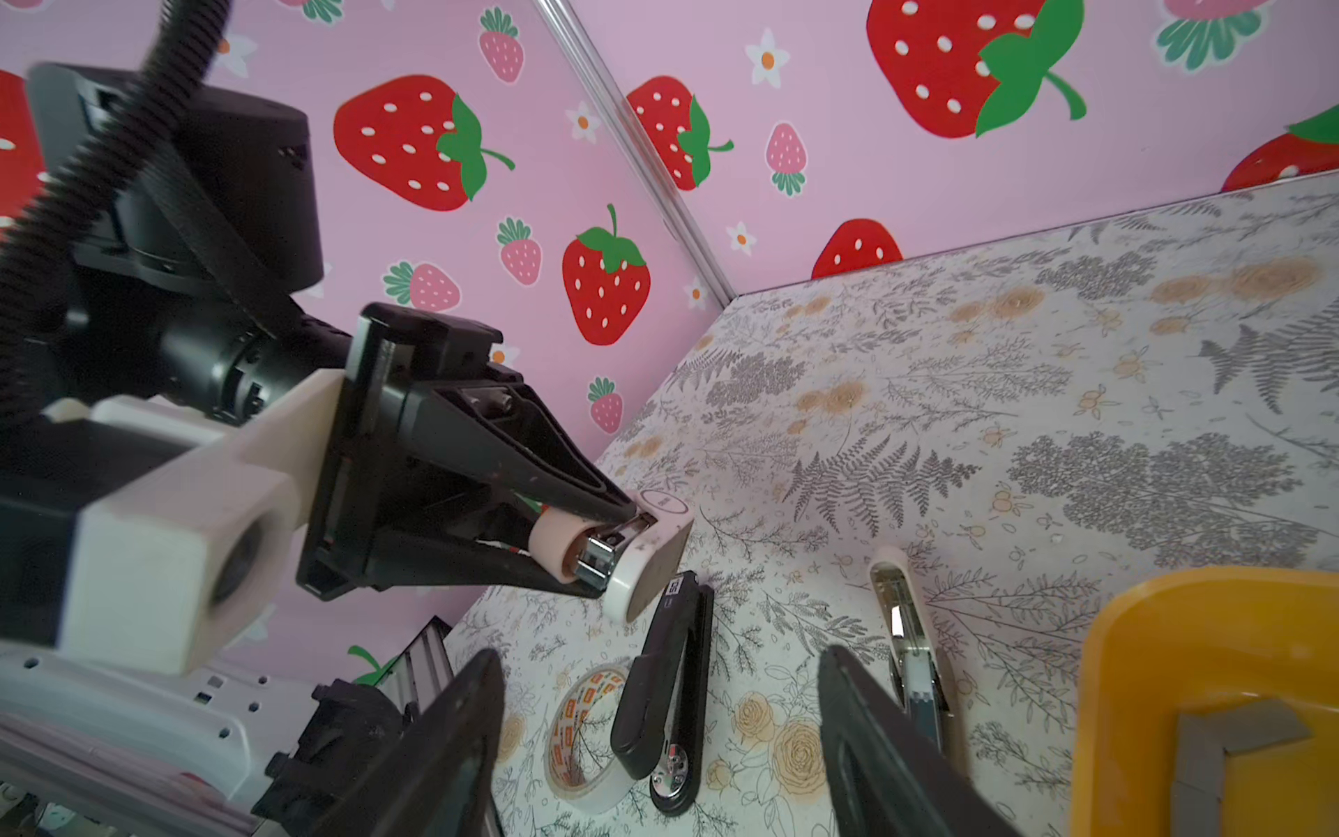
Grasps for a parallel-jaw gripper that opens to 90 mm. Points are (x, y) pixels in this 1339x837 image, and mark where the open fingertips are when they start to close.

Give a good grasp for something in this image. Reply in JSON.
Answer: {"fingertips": [[875, 624], [941, 610]]}

